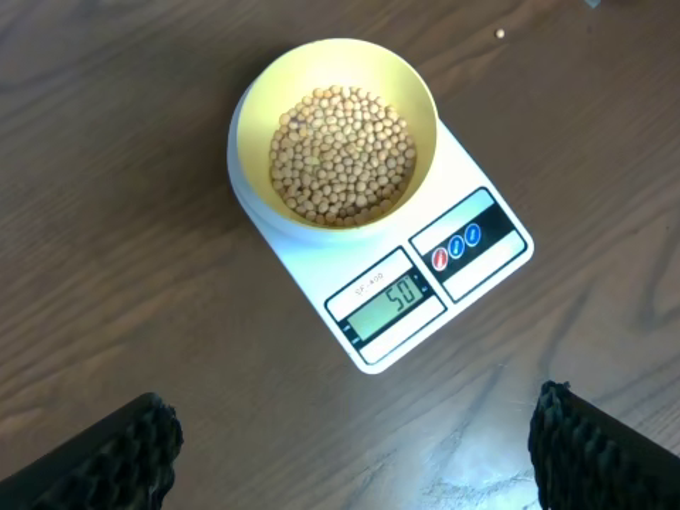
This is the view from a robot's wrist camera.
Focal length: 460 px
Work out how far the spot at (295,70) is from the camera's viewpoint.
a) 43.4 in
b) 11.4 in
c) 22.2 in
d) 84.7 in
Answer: b
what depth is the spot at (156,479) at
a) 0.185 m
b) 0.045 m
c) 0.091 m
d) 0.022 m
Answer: c
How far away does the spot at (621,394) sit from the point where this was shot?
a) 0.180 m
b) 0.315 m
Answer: b
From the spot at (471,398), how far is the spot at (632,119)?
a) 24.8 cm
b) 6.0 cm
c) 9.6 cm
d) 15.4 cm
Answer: a
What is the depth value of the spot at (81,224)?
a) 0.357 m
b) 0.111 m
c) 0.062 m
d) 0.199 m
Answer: a
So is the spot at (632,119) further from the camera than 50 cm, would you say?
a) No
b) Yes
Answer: a
